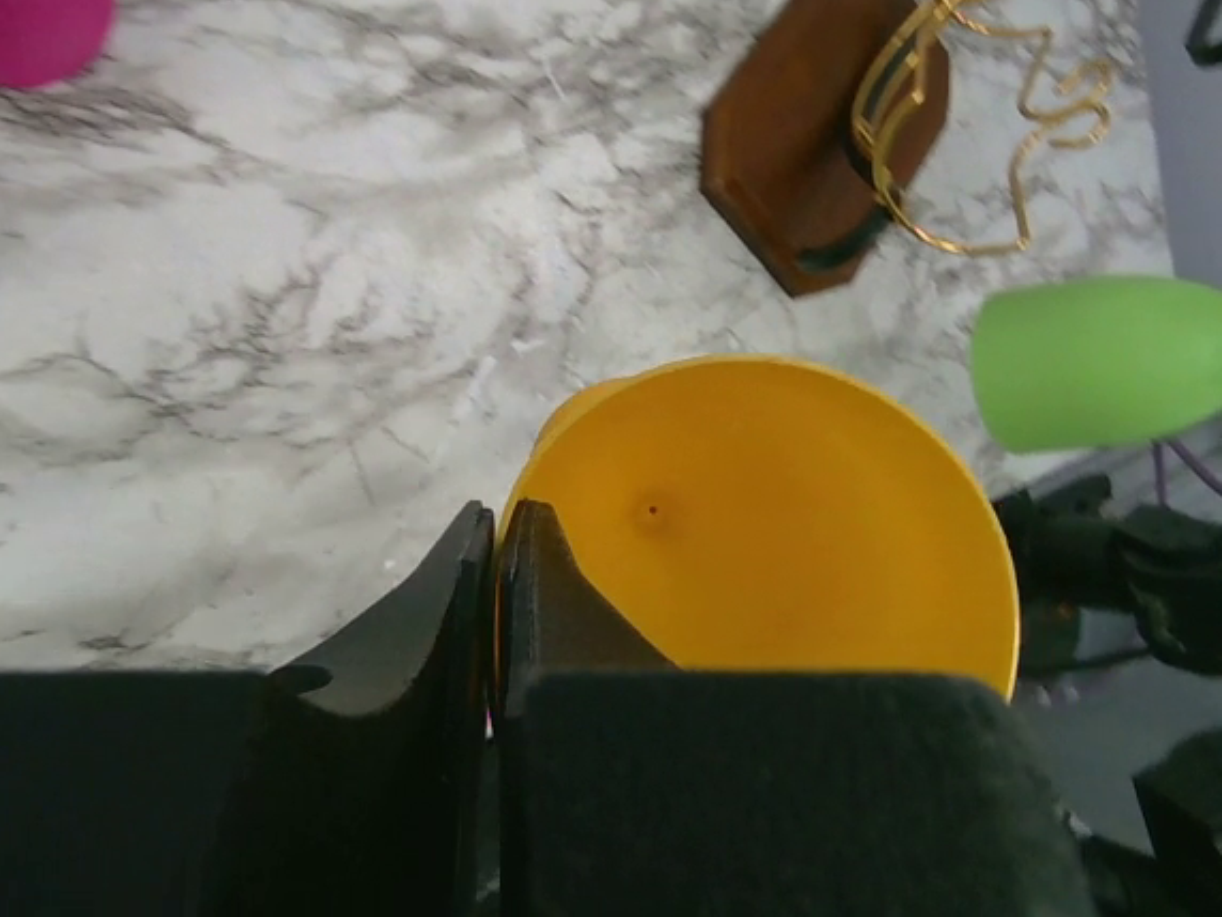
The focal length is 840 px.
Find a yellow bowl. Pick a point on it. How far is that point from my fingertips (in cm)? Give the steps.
Where the fingertips would meet: at (505, 519), depth ≈ 14.9 cm
Yellow bowl: at (763, 511), depth ≈ 17.2 cm
Forward = object depth - fingertip depth = 17.2 - 14.9 = 2.3 cm
Right of the fingertips ≈ 5.2 cm
Down from the fingertips ≈ 0.1 cm
Straight-line distance = √(forward² + right² + down²) = √(2.3² + 5.2² + 0.1²) = 5.7 cm
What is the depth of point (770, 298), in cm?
48.1
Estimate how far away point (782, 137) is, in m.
0.466
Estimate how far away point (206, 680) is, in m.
0.033
